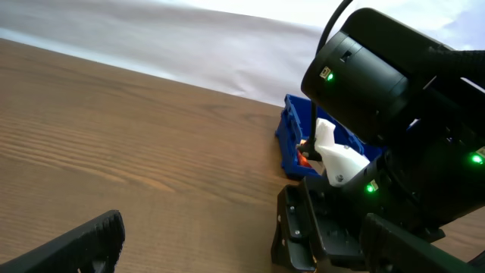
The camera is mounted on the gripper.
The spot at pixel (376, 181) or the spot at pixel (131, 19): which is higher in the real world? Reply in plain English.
It's the spot at pixel (376, 181).

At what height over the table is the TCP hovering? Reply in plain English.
The tips are 16.3 cm up.

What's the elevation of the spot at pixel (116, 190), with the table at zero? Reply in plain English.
It's 0.0 cm up.

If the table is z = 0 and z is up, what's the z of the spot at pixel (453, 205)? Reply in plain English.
It's 17.4 cm up.

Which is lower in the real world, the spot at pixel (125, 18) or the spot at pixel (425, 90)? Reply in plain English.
The spot at pixel (125, 18) is lower.

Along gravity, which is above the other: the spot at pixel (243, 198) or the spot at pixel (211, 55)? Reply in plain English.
The spot at pixel (211, 55) is higher.

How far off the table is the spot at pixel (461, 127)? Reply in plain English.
Its height is 21.0 cm.

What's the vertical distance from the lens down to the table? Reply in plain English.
The camera is at 24.3 cm.

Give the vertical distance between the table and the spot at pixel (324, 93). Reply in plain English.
Its height is 19.8 cm.

